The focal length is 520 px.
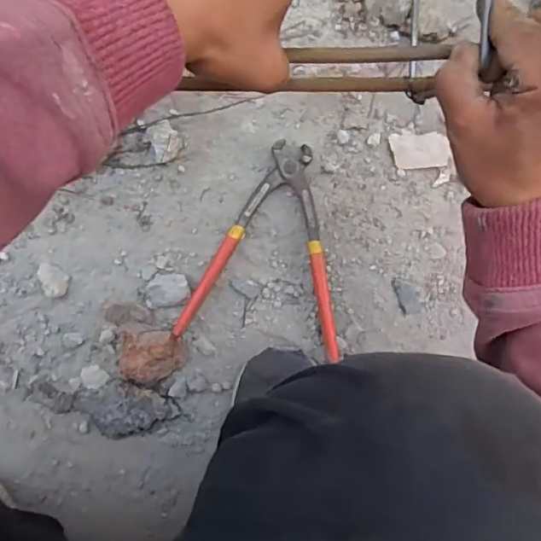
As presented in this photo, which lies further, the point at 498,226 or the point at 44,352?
the point at 44,352

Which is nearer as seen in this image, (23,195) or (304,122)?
(23,195)

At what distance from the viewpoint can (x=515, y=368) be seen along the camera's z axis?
28.9 cm

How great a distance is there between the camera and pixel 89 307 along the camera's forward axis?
534 mm

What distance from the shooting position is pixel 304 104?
514 mm

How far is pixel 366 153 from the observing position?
517 millimetres

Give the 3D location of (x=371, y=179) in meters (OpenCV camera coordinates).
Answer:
(0.101, -0.091, 0.518)

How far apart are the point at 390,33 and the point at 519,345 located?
1.137ft

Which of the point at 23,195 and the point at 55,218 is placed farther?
the point at 55,218

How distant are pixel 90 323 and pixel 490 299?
402mm

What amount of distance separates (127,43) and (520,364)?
253 millimetres

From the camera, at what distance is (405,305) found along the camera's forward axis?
0.521m

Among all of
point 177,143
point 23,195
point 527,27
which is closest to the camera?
point 23,195

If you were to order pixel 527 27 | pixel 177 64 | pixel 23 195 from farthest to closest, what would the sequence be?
pixel 527 27, pixel 177 64, pixel 23 195

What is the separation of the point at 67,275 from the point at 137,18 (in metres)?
0.383

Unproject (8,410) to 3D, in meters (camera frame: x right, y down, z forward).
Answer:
(-0.277, 0.148, 0.547)

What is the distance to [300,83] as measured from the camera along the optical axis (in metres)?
0.325

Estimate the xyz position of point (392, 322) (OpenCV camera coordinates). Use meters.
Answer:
(0.124, 0.052, 0.522)

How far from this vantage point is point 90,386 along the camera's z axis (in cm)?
54.3

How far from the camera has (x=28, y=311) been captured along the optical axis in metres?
0.537

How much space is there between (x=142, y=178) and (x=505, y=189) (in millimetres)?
362

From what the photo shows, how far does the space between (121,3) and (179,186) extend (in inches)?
13.03

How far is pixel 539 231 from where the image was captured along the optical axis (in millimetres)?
260
